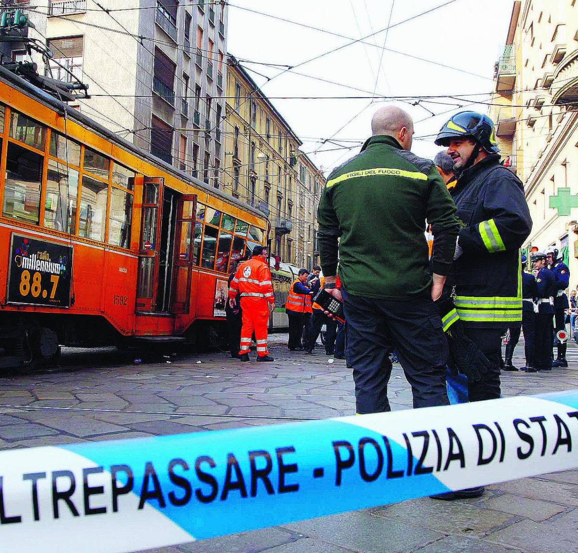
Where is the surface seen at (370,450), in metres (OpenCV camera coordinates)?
(0.21, 0.46, 1.63)

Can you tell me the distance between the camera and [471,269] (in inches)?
120

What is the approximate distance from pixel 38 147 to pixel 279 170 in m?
43.1

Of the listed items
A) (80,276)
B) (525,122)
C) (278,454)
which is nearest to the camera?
(278,454)

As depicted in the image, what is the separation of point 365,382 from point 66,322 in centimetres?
626

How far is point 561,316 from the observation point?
10.3 meters

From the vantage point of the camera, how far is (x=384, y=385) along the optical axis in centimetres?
290

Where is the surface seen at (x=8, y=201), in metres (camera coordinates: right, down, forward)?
(-2.98, -0.80, 6.64)

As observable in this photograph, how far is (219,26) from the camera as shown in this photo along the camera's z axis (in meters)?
34.8

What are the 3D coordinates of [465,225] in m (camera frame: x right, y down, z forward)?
(0.87, -0.25, 3.10)

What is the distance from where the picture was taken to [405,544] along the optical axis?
7.39 ft

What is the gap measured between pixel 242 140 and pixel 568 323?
2863 centimetres

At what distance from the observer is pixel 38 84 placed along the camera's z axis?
773 cm

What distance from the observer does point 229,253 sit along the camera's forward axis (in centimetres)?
1227

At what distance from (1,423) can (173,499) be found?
334 cm

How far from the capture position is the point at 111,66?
23688mm

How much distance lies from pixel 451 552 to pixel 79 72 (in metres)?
24.7

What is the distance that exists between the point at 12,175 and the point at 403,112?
507 centimetres

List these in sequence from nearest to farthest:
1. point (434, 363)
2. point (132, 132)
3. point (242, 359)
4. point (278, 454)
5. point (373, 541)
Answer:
point (278, 454) < point (373, 541) < point (434, 363) < point (242, 359) < point (132, 132)

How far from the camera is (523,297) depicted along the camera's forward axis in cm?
933

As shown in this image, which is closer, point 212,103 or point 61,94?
point 61,94

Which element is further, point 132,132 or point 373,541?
point 132,132

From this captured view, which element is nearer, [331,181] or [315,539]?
[315,539]
